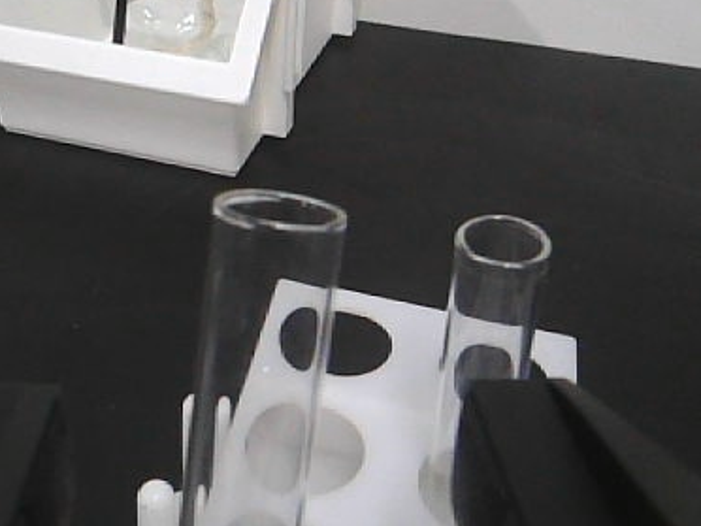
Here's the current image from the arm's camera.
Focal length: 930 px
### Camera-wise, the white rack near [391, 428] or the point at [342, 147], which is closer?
The white rack near [391, 428].

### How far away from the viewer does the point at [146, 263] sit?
384 millimetres.

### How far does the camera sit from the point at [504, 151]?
480 millimetres.

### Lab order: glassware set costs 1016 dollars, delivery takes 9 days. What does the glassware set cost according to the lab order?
The glassware set costs 1016 dollars.

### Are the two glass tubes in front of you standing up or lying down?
Both glass tubes are standing upright.

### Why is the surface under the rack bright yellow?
The surface under the rack is black, not bright yellow.

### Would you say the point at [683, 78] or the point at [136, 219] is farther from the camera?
The point at [683, 78].

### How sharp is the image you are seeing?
Slightly soft and grainy.

